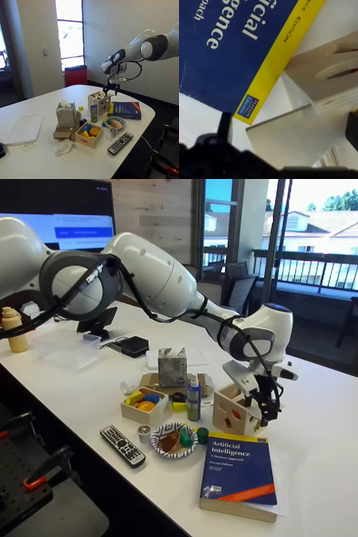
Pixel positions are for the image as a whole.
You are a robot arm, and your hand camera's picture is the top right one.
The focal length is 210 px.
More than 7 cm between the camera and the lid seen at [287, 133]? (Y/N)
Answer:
Y
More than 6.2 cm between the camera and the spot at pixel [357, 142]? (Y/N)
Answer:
Y
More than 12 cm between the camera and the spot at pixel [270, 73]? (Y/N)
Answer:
Y
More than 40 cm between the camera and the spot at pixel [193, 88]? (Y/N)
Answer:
N
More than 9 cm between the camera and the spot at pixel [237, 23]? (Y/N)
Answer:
Y
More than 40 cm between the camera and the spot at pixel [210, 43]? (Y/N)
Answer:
N
